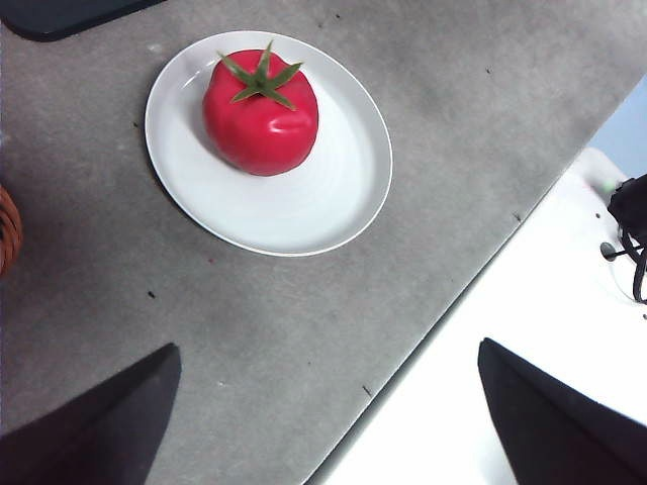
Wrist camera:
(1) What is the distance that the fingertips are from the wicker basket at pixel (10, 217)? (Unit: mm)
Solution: Something like 191 millimeters.
